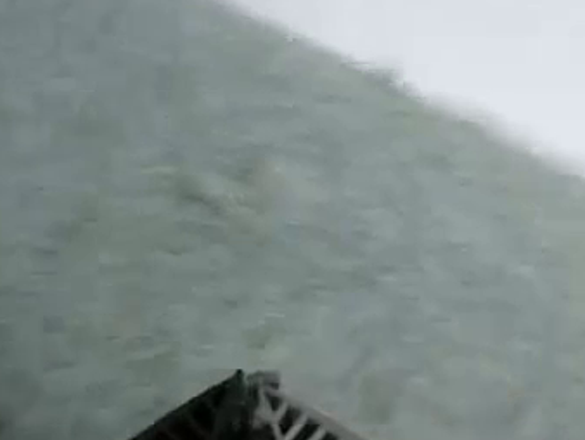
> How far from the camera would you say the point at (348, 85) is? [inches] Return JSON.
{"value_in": 17.1}
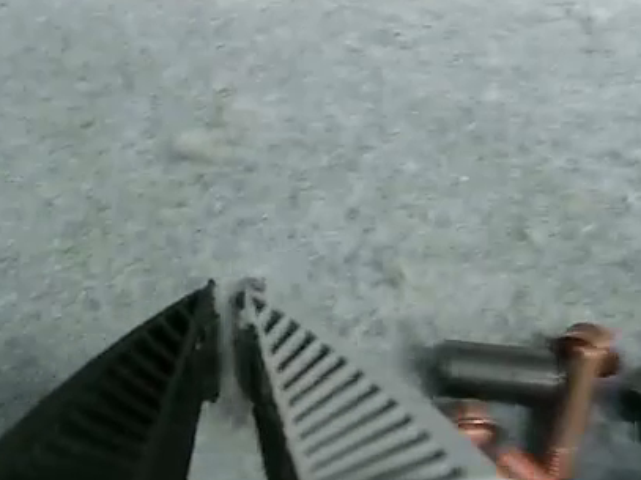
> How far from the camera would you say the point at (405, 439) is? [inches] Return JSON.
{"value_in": 3.6}
